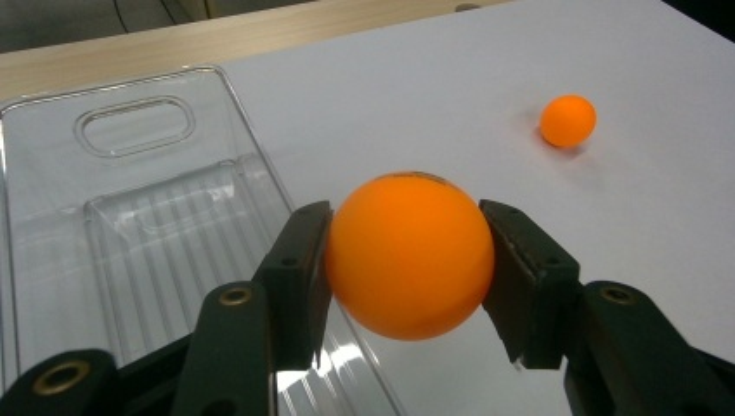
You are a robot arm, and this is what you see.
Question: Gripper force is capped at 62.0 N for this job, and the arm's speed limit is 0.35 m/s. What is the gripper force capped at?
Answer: The gripper force is capped at 62.0 N.

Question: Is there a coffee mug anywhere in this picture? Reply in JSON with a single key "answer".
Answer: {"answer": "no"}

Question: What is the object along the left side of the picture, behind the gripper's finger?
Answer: A clear plastic tray

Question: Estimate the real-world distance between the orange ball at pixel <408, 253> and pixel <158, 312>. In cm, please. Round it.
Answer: ~18 cm.

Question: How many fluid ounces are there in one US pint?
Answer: There are 16 US fluid ounces in one US pint.

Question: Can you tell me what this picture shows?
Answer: A dark two-fingered gripper holds an orange ball above a pale surface, with a clear plastic tray on the left and another orange ball farther back.

